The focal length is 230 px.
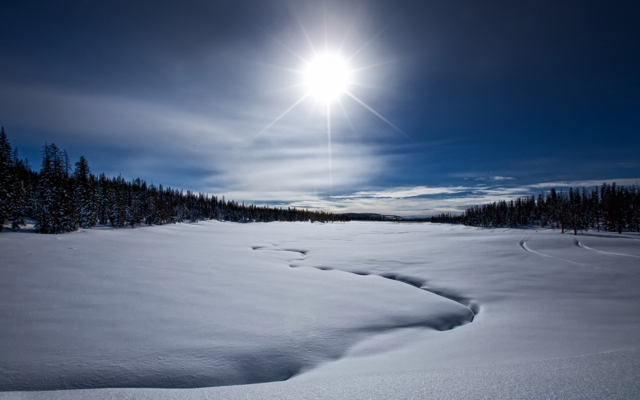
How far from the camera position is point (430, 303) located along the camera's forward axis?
690 cm

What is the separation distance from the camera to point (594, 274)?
9.02 metres

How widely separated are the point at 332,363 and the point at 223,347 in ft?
6.50

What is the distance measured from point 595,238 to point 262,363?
92.1ft

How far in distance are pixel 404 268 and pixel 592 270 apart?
7295 mm

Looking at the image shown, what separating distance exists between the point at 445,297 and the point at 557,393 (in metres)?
6.16

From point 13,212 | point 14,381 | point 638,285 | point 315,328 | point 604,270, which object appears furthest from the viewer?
point 13,212

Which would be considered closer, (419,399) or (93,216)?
(419,399)

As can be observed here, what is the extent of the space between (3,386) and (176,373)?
2085mm

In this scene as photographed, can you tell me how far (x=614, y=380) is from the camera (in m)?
2.21

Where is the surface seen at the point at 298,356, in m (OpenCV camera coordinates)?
(-0.38, 2.83, 4.18)

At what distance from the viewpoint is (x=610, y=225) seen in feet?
150

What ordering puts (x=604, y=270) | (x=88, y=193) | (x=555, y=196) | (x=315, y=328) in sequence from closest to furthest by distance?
1. (x=315, y=328)
2. (x=604, y=270)
3. (x=88, y=193)
4. (x=555, y=196)

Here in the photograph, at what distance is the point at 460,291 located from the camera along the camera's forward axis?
8.14 meters

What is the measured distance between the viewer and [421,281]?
949cm

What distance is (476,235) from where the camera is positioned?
2748cm

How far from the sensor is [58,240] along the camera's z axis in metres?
16.1

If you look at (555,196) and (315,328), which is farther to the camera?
(555,196)

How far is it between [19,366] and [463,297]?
10156mm

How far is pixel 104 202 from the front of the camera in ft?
140

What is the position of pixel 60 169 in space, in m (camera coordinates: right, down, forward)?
(-39.60, -4.60, 35.28)

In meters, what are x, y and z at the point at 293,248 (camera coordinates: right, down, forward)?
(-2.28, 4.26, 20.19)
